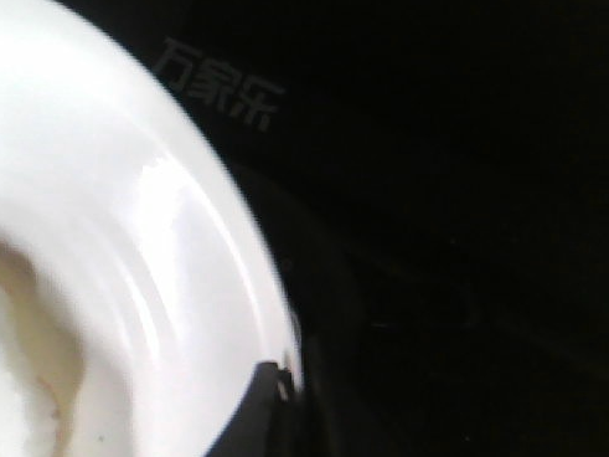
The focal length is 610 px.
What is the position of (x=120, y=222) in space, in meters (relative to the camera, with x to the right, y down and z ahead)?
(-0.039, -0.001, 0.130)

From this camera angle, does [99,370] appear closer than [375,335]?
Yes

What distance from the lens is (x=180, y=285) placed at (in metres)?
0.125

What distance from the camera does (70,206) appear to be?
134mm

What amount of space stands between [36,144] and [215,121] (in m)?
0.069

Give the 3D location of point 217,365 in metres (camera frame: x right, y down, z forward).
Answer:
(-0.017, 0.027, 0.119)

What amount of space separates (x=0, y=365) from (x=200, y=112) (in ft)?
0.316

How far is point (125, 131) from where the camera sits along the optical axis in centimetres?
12.6

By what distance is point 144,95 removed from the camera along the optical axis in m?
0.122

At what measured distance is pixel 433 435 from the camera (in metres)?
0.172

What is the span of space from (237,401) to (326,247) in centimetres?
7.5

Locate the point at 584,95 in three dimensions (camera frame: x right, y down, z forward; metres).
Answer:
(0.079, -0.038, 0.178)

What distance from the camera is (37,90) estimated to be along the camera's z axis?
0.426 feet

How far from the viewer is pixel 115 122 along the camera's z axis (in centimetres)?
12.6

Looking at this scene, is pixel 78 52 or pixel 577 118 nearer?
pixel 78 52

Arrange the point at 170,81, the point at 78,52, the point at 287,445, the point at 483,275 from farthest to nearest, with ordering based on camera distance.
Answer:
1. the point at 170,81
2. the point at 483,275
3. the point at 78,52
4. the point at 287,445

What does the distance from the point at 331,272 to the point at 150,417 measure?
0.071 metres

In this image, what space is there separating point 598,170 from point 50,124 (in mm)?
144

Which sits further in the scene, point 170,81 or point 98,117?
point 170,81

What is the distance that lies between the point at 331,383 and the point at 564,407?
10.9cm

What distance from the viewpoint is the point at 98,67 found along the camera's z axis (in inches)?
4.88

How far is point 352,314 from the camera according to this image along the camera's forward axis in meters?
0.178

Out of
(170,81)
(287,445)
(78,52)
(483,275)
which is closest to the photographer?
(287,445)
